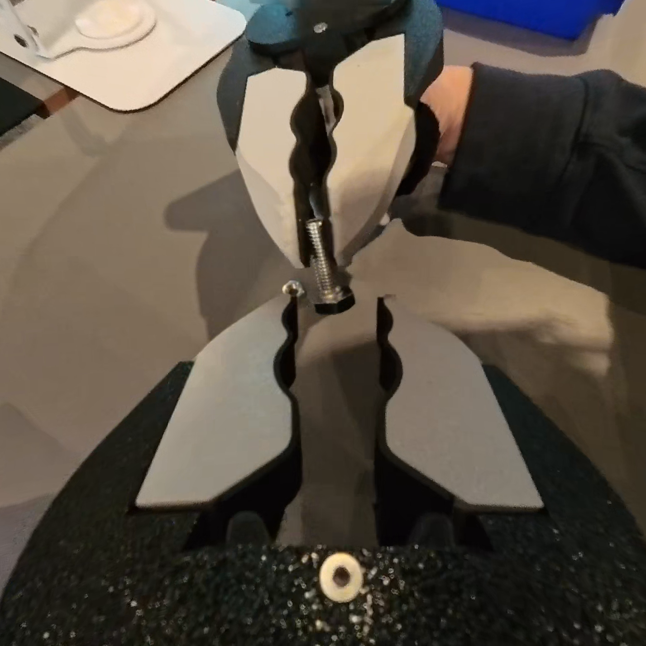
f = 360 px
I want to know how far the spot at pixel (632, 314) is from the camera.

22.2 cm.

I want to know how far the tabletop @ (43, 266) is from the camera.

25.7 cm.

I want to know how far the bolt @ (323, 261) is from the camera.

11.7 cm.

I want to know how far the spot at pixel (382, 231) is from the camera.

25.7 cm.

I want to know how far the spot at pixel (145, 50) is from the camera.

34.9 cm.

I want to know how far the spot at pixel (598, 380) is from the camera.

20.6 cm.

